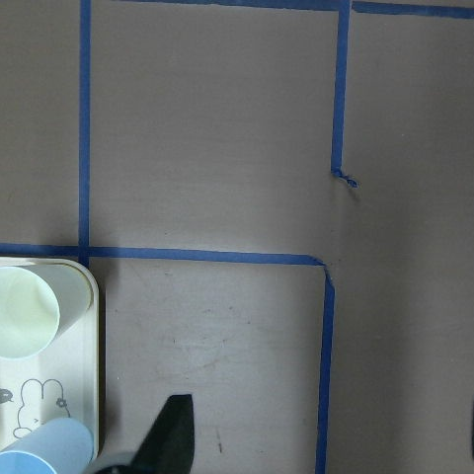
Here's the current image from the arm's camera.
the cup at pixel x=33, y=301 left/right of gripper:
Left.
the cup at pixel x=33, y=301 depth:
0.45 meters.
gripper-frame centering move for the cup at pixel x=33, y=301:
Left 0.28 meters / down 0.04 meters.
